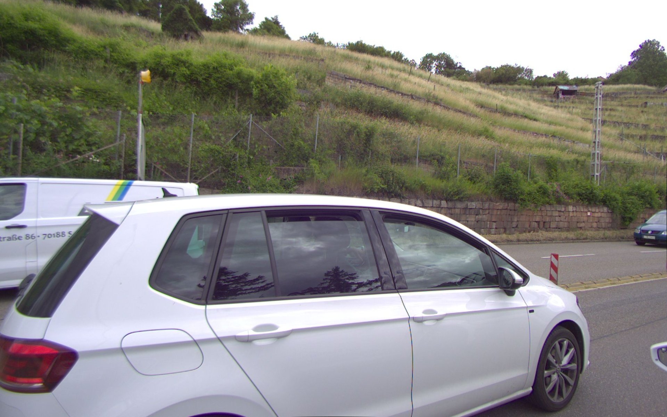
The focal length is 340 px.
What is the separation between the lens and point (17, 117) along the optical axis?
878 cm

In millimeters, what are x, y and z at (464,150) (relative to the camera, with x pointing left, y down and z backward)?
(-7087, -3207, -18789)

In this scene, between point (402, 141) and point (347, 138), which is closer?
point (347, 138)

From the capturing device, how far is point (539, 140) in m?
28.1

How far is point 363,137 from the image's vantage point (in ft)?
47.0

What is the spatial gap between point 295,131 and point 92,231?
1208 cm

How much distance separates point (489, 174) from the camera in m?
16.8

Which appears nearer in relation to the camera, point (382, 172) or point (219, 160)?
point (219, 160)

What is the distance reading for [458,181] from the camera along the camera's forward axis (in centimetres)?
1537

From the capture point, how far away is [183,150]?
39.0 ft

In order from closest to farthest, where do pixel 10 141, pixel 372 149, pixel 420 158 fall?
pixel 10 141 < pixel 372 149 < pixel 420 158

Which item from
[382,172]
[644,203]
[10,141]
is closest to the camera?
[10,141]

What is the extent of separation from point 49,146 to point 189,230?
1039 cm

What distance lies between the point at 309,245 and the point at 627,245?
1762cm

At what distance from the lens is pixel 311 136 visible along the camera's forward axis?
13386 mm

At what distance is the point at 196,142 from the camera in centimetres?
1142

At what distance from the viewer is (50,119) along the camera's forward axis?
9011 mm

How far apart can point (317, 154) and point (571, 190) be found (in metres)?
15.3

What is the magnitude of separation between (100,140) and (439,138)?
616 inches

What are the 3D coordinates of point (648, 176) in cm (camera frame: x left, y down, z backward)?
(-2100, -224, -2299)

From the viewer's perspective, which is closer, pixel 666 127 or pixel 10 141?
pixel 10 141

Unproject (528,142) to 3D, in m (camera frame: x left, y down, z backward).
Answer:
(-15.43, -5.28, -27.43)

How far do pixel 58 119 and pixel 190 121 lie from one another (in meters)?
3.37
